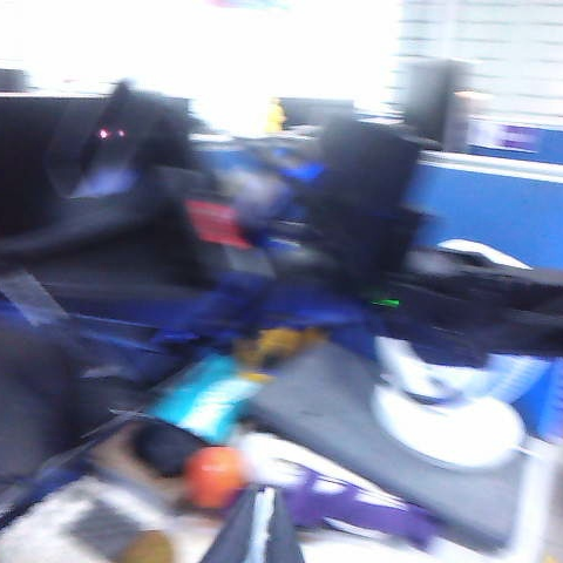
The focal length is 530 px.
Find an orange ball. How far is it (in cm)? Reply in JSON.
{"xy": [216, 473], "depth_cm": 69.6}
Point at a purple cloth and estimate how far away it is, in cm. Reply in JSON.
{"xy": [340, 503], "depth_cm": 68.0}
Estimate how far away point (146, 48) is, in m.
2.625
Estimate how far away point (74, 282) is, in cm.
19.3
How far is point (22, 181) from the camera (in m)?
0.427
